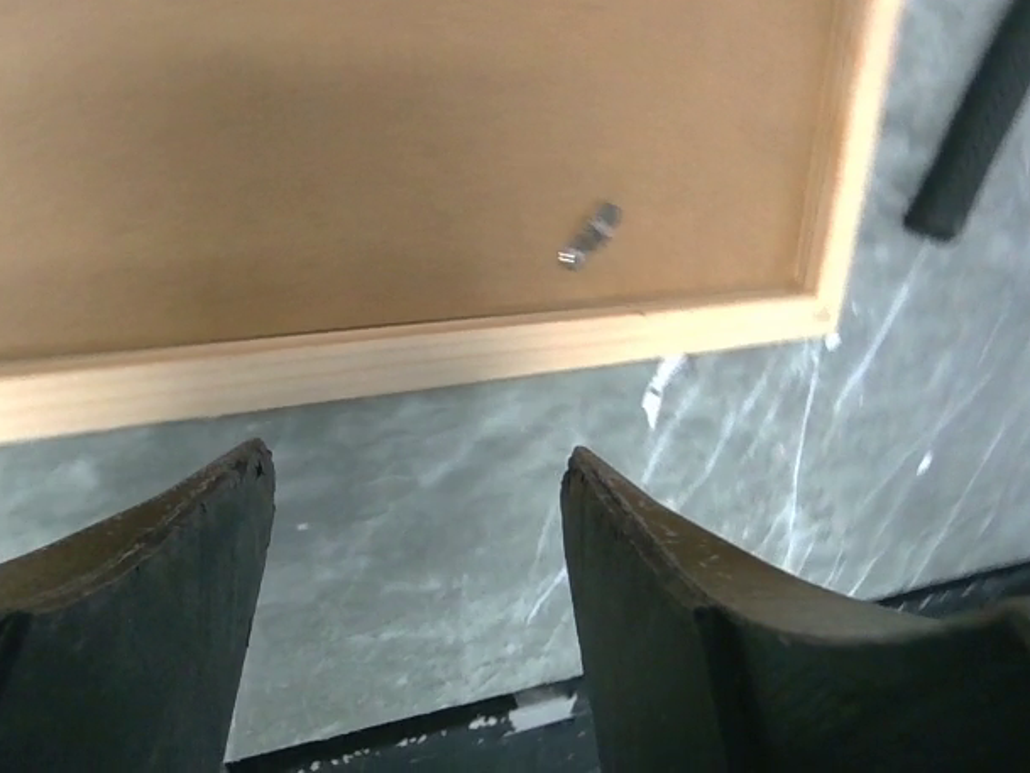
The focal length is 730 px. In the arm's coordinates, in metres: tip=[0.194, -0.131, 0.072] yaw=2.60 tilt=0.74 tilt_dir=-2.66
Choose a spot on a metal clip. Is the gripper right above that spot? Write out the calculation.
Metal clip: at (596, 232)
Where the gripper would land: (348, 393)
Offset right in the picture ≈ 0.075 m
Offset up in the picture ≈ 0.040 m
Picture right, in the arm's axes = (cos(yaw), sin(yaw)) = (cos(2.60), sin(2.60)) = (-0.857, 0.516)
Picture up, in the arm's axes = (-sin(yaw), cos(yaw)) = (-0.516, -0.857)
Move = offset right * picture right + offset up * picture up = 0.075 * (-0.857, 0.516) + 0.040 * (-0.516, -0.857) = (-0.085, 0.004) m
New position = tip + move = (0.194, -0.131) + (-0.085, 0.004) = (0.109, -0.127) m
Distance to move = sqrt((-0.085)^2 + 0.004^2) = 0.085 m
Lined up (within 0.02 m)? 0.085 >= 0.02, so no
